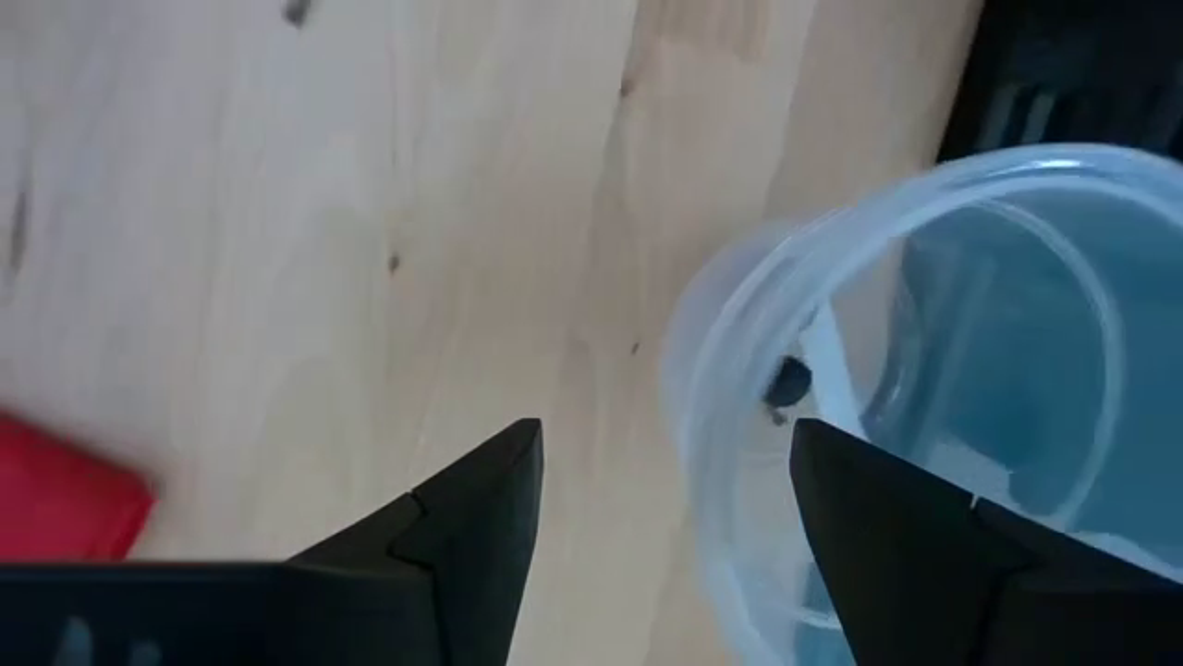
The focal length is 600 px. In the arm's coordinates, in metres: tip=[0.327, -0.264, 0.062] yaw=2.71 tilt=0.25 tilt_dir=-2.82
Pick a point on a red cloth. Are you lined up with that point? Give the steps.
Red cloth: pixel (76, 502)
Where the gripper would land: (594, 368)
Error right in the image ≈ -0.131 m
Error up in the image ≈ -0.026 m
Image right, in the arm's axes = (cos(yaw), sin(yaw)) = (cos(2.71), sin(2.71)) = (-0.908, 0.418)
Image up, in the arm's axes = (-sin(yaw), cos(yaw)) = (-0.418, -0.908)
Move = error right × image right + error up × image up = -0.131 × (-0.908, 0.418) + (-0.026) × (-0.418, -0.908) = (0.130, -0.031) m
New position = tip + move = (0.327, -0.264) + (0.130, -0.031) = (0.457, -0.295) m
Distance to move = √(0.130² + (-0.031)²) = 0.134 m
Lined up (within 0.02 m)? 0.134 ≥ 0.02, so no
